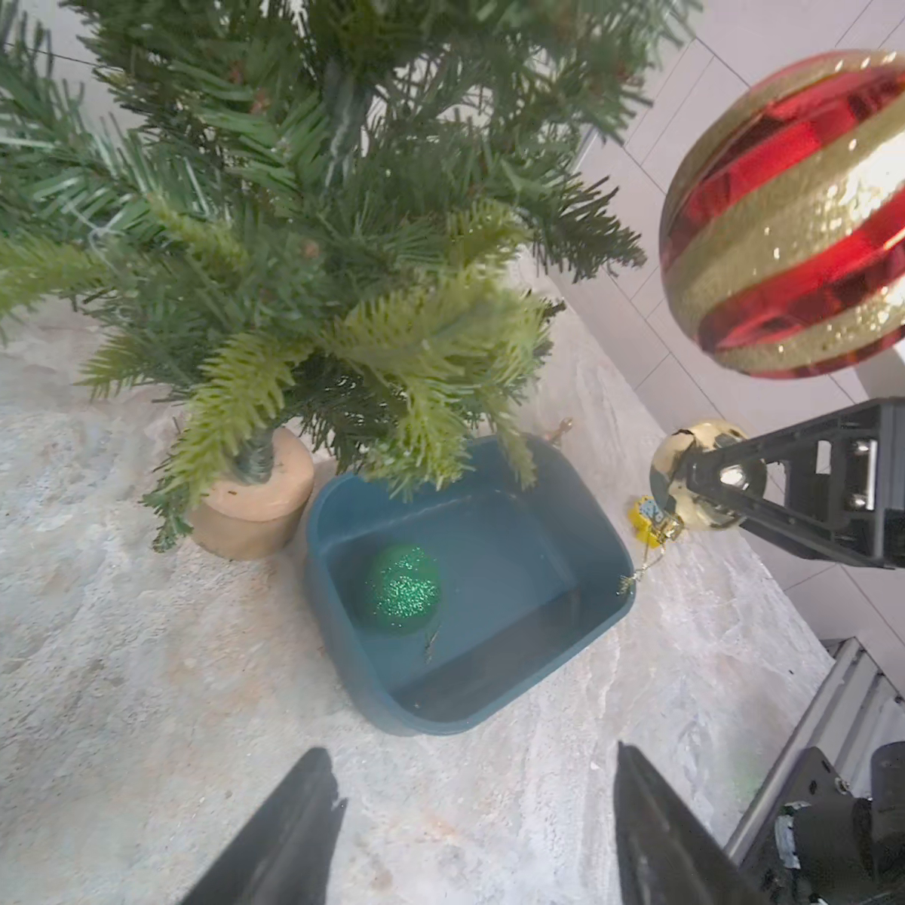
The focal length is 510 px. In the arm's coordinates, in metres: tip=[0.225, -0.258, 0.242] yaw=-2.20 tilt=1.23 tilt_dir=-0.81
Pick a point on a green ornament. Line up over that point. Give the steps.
Green ornament: at (403, 589)
Spot straight below the gripper: (267, 867)
Error right in the image ~ 0.046 m
Error up in the image ~ 0.140 m
Image right, in the arm's axes = (cos(yaw), sin(yaw)) = (cos(-2.20), sin(-2.20)) = (-0.589, -0.808)
Image up, in the arm's axes = (-sin(yaw), cos(yaw)) = (0.808, -0.589)
Move = error right * image right + error up * image up = 0.046 * (-0.589, -0.808) + 0.140 * (0.808, -0.589) = (0.086, -0.120) m
Target = tip + move = (0.225, -0.258) + (0.086, -0.120) = (0.311, -0.378) m
Length of the move = sqrt(0.086**2 + (-0.120)**2) = 0.148 m
Lined up to begin with (within 0.02 m)? 0.148 >= 0.02, so no
